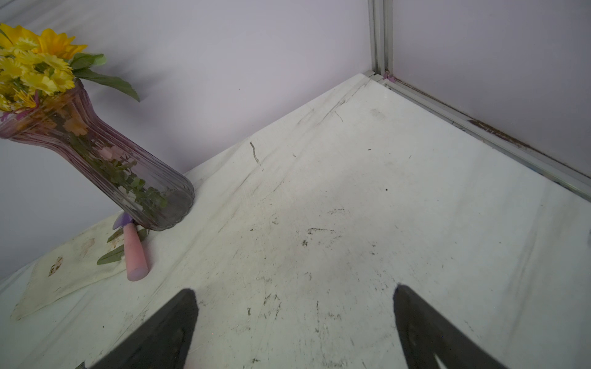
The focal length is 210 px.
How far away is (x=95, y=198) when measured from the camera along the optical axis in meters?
0.431

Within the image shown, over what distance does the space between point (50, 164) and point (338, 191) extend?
1.672 feet

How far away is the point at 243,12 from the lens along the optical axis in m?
0.346

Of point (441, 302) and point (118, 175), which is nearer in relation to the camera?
point (441, 302)

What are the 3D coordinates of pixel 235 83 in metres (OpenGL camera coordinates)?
(-0.108, 0.172, -0.402)

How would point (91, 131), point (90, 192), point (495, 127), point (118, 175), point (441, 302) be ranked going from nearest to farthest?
point (441, 302)
point (91, 131)
point (118, 175)
point (495, 127)
point (90, 192)

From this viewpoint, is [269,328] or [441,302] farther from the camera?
[269,328]

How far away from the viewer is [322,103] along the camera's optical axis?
1.412ft

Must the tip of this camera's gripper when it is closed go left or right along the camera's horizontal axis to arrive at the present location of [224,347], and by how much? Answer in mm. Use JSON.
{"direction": "left", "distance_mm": 72}

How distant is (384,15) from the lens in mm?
400

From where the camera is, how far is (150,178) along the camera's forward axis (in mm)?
318

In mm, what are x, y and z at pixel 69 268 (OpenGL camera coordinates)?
(-407, -154, -379)

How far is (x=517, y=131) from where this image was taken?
0.954 ft

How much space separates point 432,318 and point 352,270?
0.164 meters

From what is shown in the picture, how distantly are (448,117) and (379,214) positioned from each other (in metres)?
0.206

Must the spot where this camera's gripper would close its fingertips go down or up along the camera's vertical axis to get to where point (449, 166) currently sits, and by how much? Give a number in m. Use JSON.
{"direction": "up", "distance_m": 0.065}

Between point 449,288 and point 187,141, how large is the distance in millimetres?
464

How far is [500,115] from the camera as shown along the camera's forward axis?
0.304 metres

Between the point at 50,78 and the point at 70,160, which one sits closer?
the point at 50,78

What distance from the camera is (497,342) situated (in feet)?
0.529

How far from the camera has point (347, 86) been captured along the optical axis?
434 mm

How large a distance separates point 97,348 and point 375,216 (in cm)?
39.7

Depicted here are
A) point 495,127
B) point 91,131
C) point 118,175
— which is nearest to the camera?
point 91,131

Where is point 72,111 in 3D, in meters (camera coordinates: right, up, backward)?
(-0.252, 0.072, -0.237)

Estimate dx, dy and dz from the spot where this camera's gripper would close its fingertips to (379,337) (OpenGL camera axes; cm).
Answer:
(8.0, -8.4, -9.2)

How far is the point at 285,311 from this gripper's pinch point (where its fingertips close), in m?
0.155

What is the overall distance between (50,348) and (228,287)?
0.289 m
